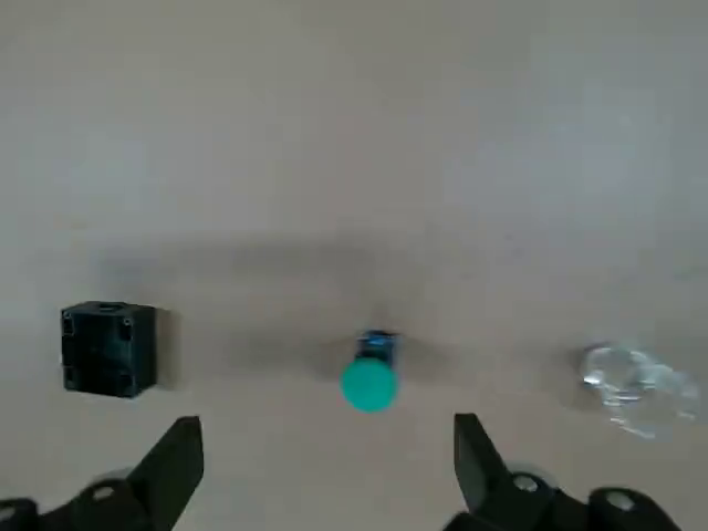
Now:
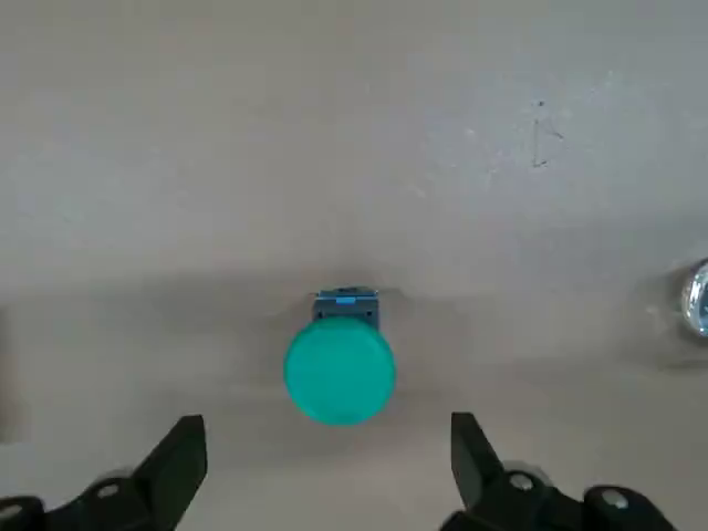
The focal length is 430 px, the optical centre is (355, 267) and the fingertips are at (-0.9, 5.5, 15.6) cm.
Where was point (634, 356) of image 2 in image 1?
[550, 399]
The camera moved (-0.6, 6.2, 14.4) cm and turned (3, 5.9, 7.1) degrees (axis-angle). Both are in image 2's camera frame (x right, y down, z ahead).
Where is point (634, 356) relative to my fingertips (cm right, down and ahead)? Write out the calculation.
Match in image 1: (550, 399)
Lens distortion: small
With the camera's turn undone = (550, 399) rotated by (-3, -5.9, -7.1) degrees = (517, 396)
Shift in x = 517 - 634 = -117 px
Pixels from centre = 517 - 355 = 162 px
Depth = (focal length × move right - pixels from centre × move ahead) / shift = (430 × (-0.6) - 162 × 14.4) / (-117) = (-258 - 2332.8) / (-117) = -2590.8 / (-117) = 22.1 cm
Right of the camera ≈ 14.5 cm
Down from the camera ≈ 4.6 cm
From the fingertips = (right, down, depth) - fingertips = (14.5, 4.6, 22.1) - (-0.9, 5.5, 15.6) = (15.4, -0.9, 6.5) cm
Is that point where the fingertips would close? no
